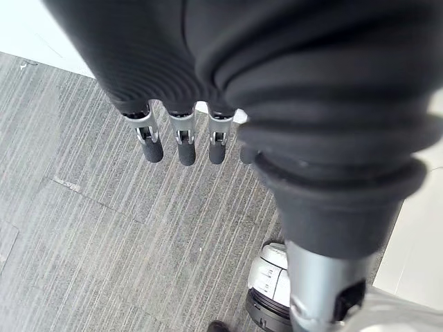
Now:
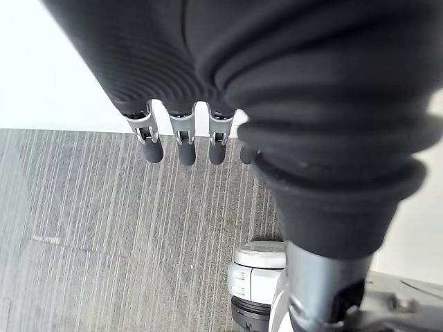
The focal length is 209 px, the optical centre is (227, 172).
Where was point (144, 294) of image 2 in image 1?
[148, 262]
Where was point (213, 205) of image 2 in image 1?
[237, 197]
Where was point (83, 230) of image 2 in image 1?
[104, 185]
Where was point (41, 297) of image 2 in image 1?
[48, 236]
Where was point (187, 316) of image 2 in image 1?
[183, 294]
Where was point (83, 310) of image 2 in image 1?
[86, 260]
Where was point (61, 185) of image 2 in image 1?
[93, 136]
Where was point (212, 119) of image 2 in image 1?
on the gripper
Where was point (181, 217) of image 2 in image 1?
[202, 199]
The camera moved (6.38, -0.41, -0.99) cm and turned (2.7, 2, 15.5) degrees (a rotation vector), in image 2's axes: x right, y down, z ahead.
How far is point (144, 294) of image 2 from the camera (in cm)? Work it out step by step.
Match in image 1: (148, 262)
Lens distortion: small
Without the rotation = (148, 262) rotated by (-2.7, -2, -15.5) degrees = (167, 295)
Parallax in x = 167 - 144 = 23 px
Pixels from centre = 167 - 227 = -60 px
Depth = (focal length * move right - pixels from centre * move ahead) / parallax = (209 * 6.38 - (-60) * (-0.99)) / 23 = (1333.42 - 59.4) / 23 = 1274.02 / 23 = 55.4 cm
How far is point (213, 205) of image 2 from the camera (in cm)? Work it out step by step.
Match in image 1: (237, 197)
Lens distortion: small
Without the rotation = (237, 197) rotated by (-2.7, -2, -15.5) degrees = (237, 204)
Parallax in x = 237 - 213 = 24 px
Pixels from centre = 237 - 227 = 10 px
Depth = (focal length * move right - pixels from centre * move ahead) / parallax = (209 * 6.38 - 10 * (-0.99)) / 24 = (1333.42 - (-9.9)) / 24 = 1343.32 / 24 = 56.0 cm
